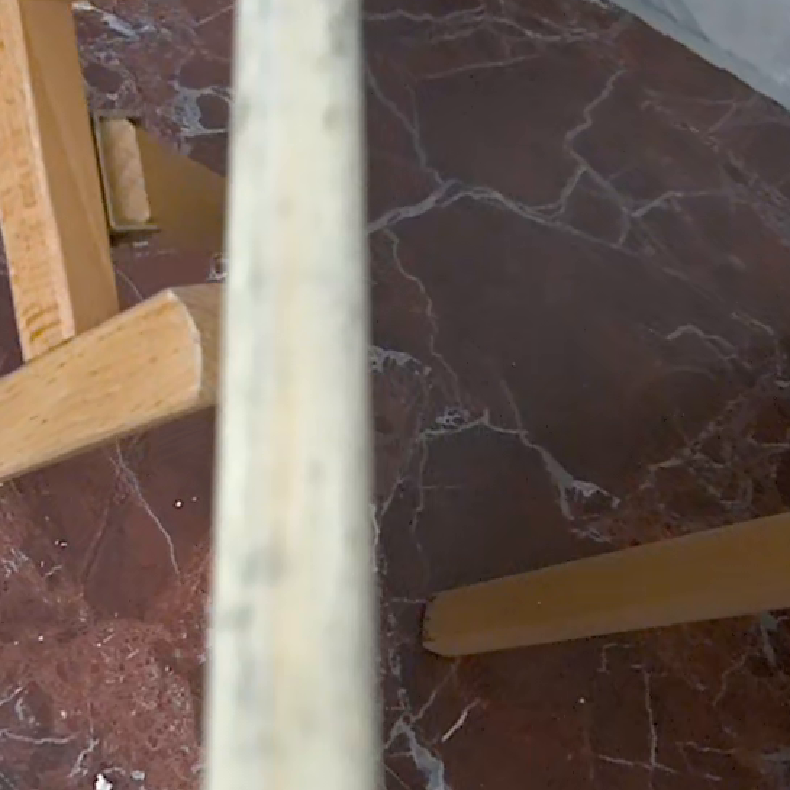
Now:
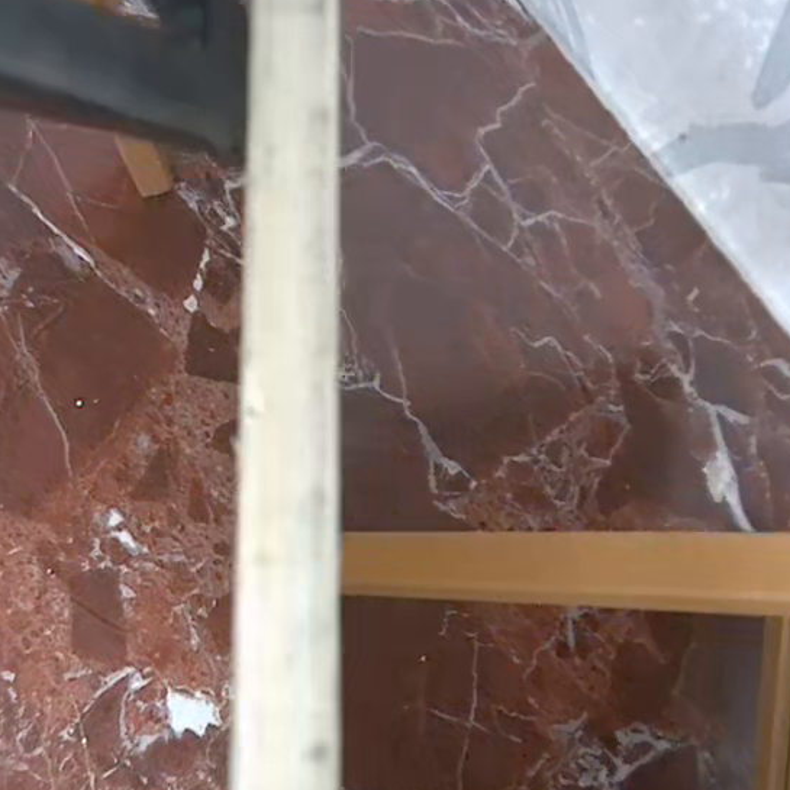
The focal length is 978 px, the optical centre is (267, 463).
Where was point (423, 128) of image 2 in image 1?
[504, 151]
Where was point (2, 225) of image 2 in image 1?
hidden
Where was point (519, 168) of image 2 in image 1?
[621, 160]
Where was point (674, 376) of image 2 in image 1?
out of view
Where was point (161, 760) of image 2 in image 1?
out of view
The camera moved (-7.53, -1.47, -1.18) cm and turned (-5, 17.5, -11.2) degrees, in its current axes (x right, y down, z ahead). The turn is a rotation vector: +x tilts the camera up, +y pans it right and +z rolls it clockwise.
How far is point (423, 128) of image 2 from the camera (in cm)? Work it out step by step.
Same point in image 1: (504, 151)
Lens distortion: small, but non-square pixels can throw off triangulation
Estimated depth: about 46.3 cm
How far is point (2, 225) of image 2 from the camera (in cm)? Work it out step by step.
Same point in image 1: hidden, so can't triangulate
Estimated depth: about 37.0 cm
